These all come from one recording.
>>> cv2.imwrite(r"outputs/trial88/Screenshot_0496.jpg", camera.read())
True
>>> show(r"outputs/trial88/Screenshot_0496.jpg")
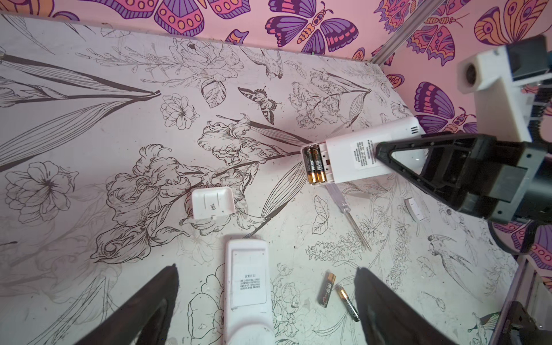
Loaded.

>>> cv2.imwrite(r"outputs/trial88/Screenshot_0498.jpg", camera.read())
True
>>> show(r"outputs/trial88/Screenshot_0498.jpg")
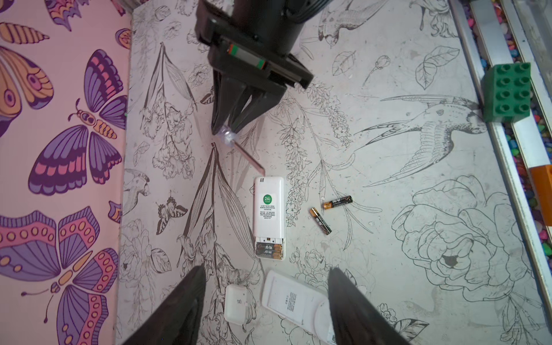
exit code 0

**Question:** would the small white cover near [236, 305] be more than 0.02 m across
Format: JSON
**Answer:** {"value": true}

